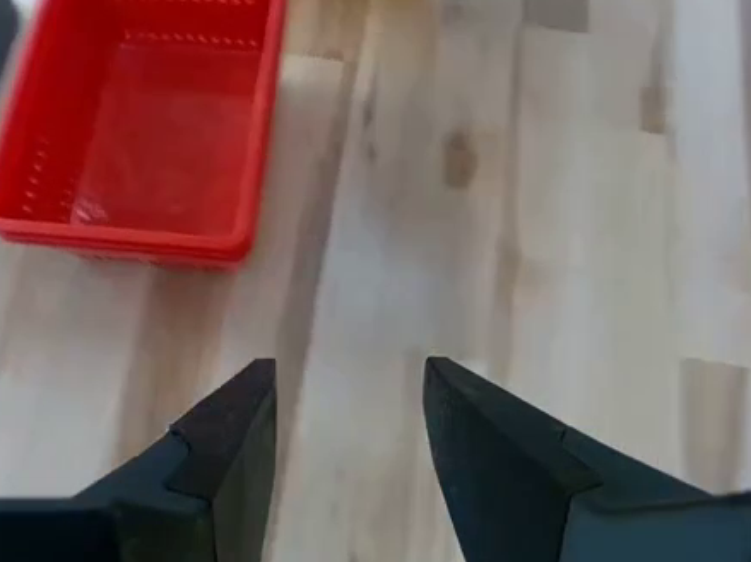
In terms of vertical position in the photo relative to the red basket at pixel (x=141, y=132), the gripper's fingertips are further down.
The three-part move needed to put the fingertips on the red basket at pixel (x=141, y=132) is 4.1 inches left, 1.3 inches up and 8.8 inches forward.
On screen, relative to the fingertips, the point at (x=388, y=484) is lower.
